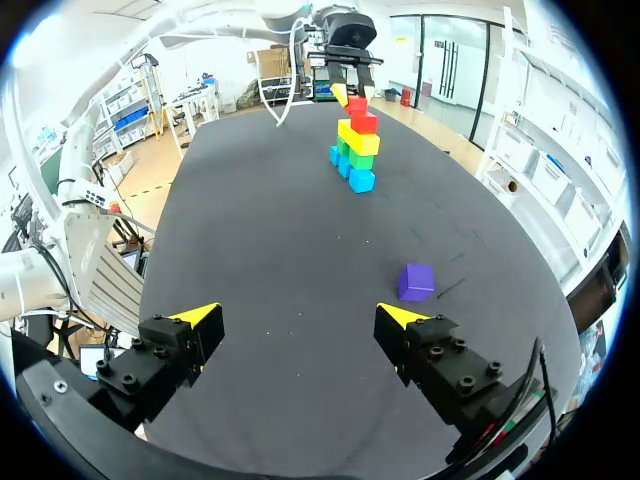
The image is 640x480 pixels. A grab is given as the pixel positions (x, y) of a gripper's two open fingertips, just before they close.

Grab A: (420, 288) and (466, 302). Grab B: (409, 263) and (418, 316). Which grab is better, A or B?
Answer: B

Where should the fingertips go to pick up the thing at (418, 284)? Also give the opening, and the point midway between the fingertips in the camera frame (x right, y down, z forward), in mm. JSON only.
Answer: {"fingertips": [[398, 312], [420, 264]], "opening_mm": 71, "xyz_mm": [113, 58, 206]}

